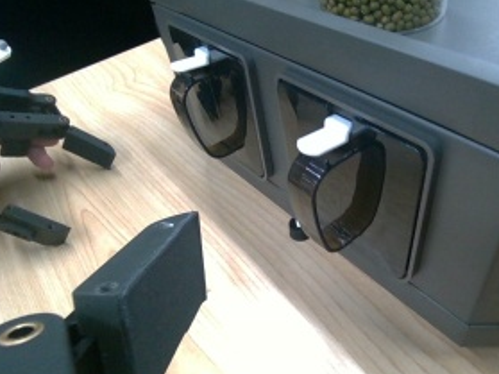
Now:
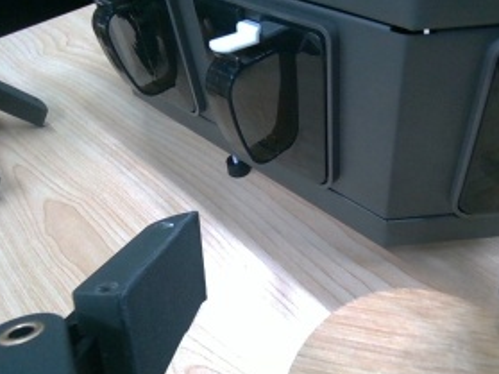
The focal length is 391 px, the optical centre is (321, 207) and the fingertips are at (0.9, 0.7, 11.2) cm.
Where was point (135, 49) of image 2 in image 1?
[204, 106]
